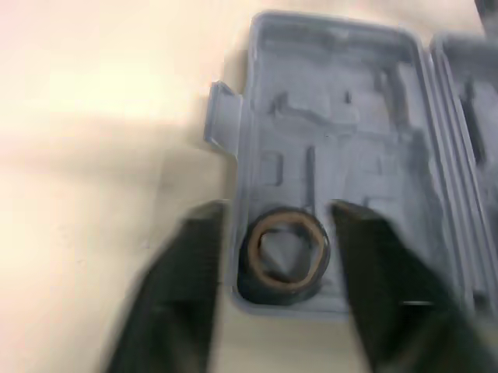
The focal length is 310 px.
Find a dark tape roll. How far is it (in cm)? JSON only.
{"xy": [260, 287], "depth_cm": 14.4}
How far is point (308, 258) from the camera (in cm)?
15.6
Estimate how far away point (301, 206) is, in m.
0.167
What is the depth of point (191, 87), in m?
0.199
